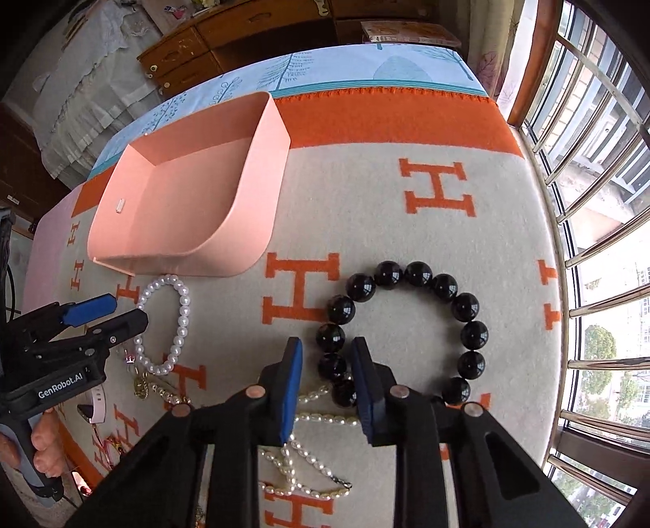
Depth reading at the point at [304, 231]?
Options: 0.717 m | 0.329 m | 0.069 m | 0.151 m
0.151 m

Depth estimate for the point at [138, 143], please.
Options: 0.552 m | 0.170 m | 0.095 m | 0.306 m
0.170 m

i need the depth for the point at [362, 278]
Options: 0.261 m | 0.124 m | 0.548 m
0.124 m

